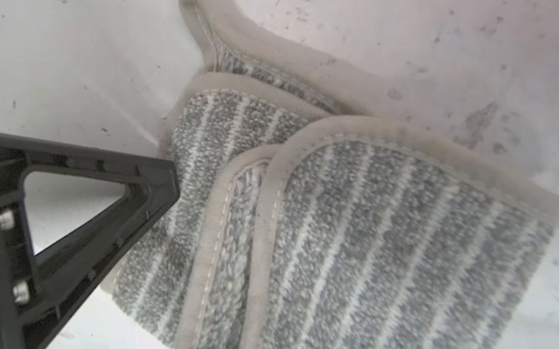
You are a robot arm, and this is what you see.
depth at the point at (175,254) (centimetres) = 18
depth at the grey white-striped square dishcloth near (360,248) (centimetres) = 17
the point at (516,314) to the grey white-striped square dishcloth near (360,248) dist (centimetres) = 6
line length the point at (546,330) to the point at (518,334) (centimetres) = 1
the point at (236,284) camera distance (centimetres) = 17
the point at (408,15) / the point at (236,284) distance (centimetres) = 11
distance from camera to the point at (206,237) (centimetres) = 17
